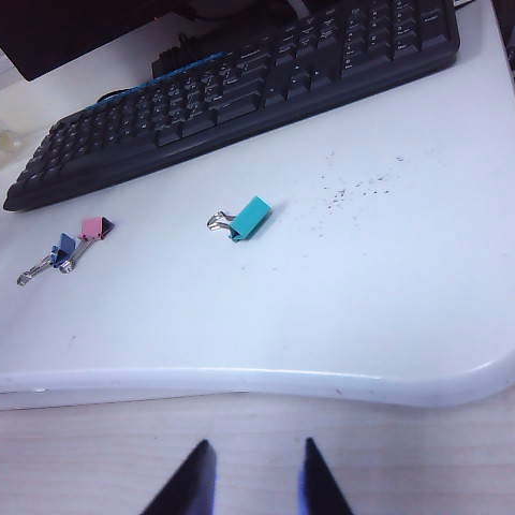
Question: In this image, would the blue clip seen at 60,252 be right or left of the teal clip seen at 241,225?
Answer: Left.

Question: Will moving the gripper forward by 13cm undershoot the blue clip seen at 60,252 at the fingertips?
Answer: Yep.

